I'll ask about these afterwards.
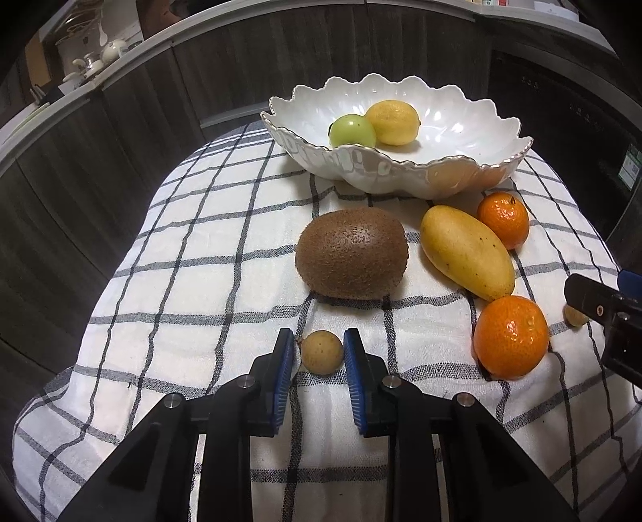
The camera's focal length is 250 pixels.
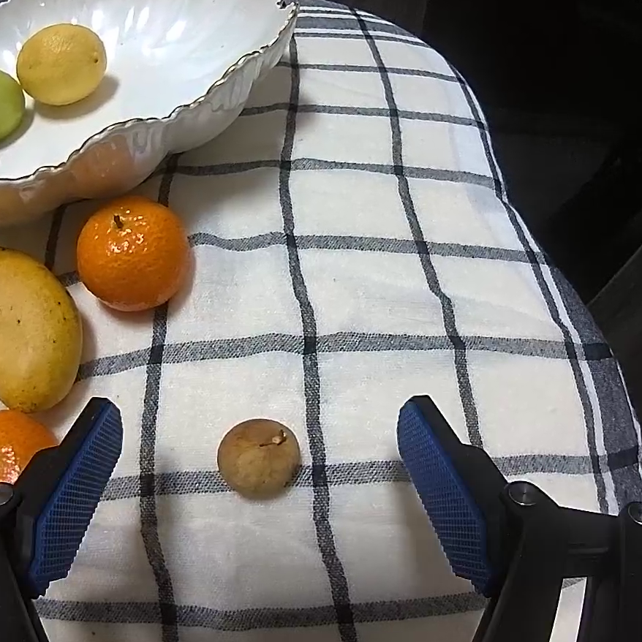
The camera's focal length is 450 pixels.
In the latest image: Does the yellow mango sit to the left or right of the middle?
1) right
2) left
2)
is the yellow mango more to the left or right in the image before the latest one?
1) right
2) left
1)
